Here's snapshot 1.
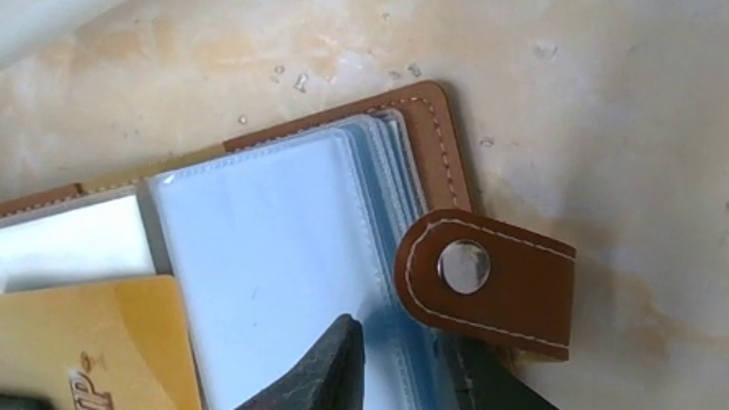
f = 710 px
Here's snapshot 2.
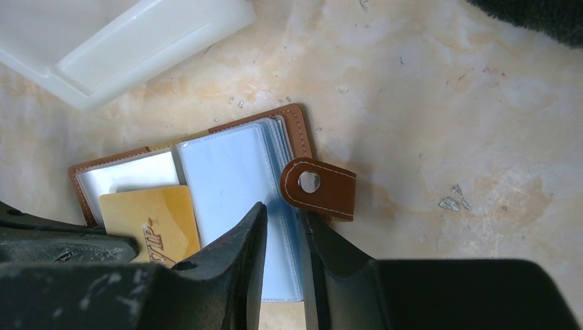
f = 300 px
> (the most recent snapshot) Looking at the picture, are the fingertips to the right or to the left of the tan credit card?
right
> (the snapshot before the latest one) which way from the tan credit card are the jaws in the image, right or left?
right
